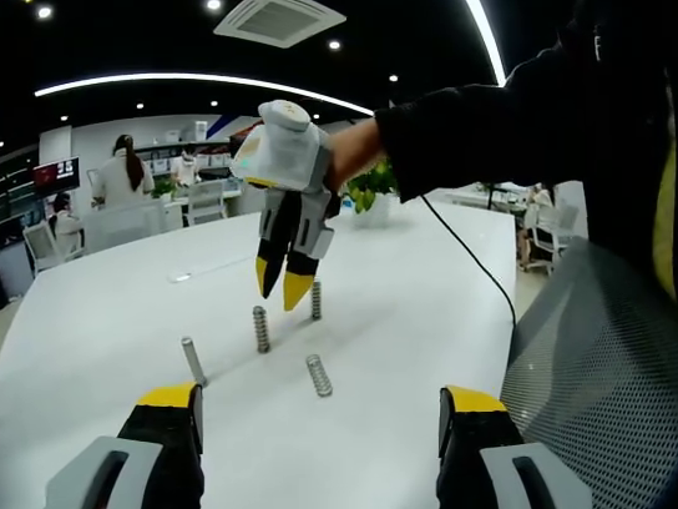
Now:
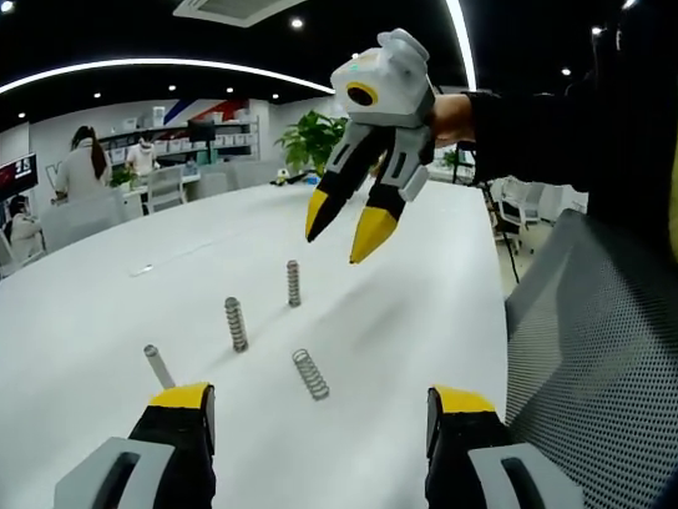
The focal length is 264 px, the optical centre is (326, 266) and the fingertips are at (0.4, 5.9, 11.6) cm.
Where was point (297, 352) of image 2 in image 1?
[310, 356]
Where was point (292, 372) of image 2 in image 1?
[304, 373]
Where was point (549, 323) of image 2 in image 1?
[552, 343]
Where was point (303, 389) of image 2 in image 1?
[311, 388]
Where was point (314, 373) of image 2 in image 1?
[323, 375]
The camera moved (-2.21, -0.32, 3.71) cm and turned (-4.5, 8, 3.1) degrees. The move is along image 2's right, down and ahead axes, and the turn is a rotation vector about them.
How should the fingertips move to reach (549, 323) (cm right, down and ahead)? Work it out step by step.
Match in image 1: (552, 343)
Lens distortion: significant, but it mostly cancels in the depth
Without the rotation = (552, 343) rotated by (4.5, -8, -3.1) degrees = (494, 305)
Shift in x = 494 - 549 = -55 px
Pixels from centre = 494 - 326 = 168 px
Depth = (focal length · move right - pixels from centre · move ahead) / shift = (264 · (-2.21) - 168 · 3.71) / (-55) = (-583.44 - 623.28) / (-55) = -1206.72 / (-55) = 21.9 cm
Right of the camera ≈ 25.7 cm
Down from the camera ≈ 6.6 cm
From the fingertips = (right, down, depth) - fingertips = (25.7, 6.6, 21.9) - (0.4, 5.9, 11.6) = (25.3, 0.7, 10.3) cm
Is that point where the fingertips would close? no
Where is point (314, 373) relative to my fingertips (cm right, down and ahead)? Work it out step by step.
Match in image 1: (323, 375)
Lens distortion: small
Without the rotation = (323, 375) rotated by (4.5, -8, -3.1) degrees = (292, 353)
Shift in x = 292 - 314 = -22 px
Pixels from centre = 292 - 326 = -34 px
Depth = (focal length · move right - pixels from centre · move ahead) / shift = (264 · (-2.21) - (-34) · 3.71) / (-22) = (-583.44 - (-126.14)) / (-22) = -457.3 / (-22) = 20.8 cm
Right of the camera ≈ -1.0 cm
Down from the camera ≈ 8.9 cm
From the fingertips = (right, down, depth) - fingertips = (-1.0, 8.9, 20.8) - (0.4, 5.9, 11.6) = (-1.4, 3.0, 9.2) cm
Is that point where the fingertips would close? no
